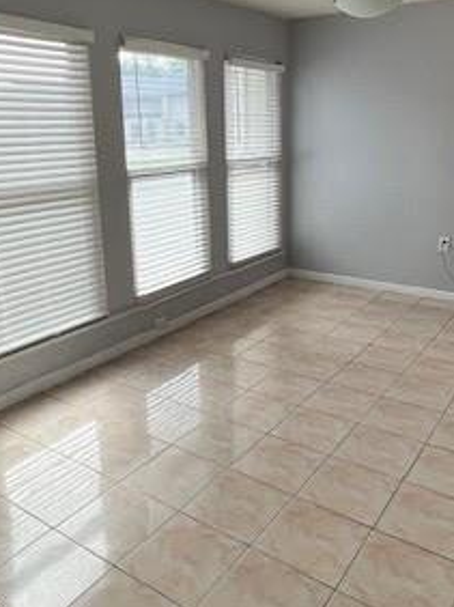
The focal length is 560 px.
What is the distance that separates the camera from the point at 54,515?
7.57 ft

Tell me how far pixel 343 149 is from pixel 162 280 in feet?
6.87

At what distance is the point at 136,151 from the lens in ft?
11.7

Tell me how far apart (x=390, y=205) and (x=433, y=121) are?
772mm

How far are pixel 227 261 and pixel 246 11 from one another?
202cm

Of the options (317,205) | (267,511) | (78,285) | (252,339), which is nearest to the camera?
(267,511)

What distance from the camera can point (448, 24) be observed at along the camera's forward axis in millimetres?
4067

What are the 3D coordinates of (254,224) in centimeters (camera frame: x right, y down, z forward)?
(25, -73, 492)

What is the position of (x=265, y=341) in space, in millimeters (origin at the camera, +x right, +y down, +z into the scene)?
(271, 231, 3968)

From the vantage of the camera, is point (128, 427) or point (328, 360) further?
point (328, 360)

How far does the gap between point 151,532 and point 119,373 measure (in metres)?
1.46

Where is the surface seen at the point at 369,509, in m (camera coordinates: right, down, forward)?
(0.55, 0.78, 2.27)

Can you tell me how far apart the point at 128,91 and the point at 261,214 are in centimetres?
189

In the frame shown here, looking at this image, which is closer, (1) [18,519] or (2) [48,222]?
(1) [18,519]

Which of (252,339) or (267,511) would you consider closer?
(267,511)

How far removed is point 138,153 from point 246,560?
8.24 ft

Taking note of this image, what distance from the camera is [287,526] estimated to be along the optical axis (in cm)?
220

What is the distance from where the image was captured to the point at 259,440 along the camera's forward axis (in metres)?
2.76

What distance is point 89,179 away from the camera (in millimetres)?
3274

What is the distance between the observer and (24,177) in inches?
115

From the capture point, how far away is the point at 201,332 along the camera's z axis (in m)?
4.17

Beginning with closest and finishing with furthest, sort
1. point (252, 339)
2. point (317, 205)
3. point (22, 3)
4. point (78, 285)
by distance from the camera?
point (22, 3) < point (78, 285) < point (252, 339) < point (317, 205)

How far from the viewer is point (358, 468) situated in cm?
252
